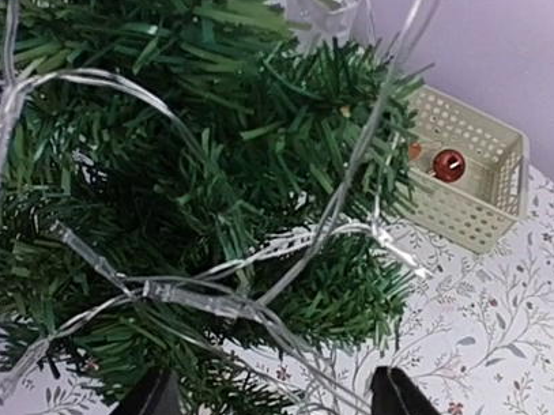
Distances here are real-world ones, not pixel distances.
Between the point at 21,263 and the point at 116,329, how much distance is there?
0.037 meters

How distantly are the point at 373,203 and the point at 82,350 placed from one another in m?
0.107

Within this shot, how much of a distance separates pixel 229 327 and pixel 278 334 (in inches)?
0.77

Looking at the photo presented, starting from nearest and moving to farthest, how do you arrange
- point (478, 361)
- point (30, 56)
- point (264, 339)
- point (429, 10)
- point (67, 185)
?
point (30, 56) < point (67, 185) < point (264, 339) < point (478, 361) < point (429, 10)

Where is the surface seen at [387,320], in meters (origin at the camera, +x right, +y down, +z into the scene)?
(0.048, 0.050, 0.198)

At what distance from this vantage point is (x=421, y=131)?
695 millimetres

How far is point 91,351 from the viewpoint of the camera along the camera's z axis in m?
0.139

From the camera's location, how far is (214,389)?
0.172m

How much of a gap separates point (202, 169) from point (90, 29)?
48mm

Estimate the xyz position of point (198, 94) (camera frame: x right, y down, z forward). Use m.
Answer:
(-0.021, -0.030, 0.121)

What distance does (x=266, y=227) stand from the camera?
0.455 feet

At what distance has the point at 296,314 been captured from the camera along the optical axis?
0.576ft

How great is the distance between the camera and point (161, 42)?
4.09 inches

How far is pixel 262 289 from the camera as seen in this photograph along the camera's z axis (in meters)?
0.161

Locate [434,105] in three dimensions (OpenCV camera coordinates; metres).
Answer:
(0.240, -0.151, 0.664)

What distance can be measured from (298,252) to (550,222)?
0.633m

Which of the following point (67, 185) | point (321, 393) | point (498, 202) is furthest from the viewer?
point (498, 202)

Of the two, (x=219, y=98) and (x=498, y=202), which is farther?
(x=498, y=202)

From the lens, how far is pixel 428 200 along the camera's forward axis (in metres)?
0.538

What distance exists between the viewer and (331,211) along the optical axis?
0.453 feet

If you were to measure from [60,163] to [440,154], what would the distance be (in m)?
0.579

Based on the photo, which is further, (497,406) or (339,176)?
(497,406)

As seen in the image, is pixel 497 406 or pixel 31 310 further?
pixel 497 406
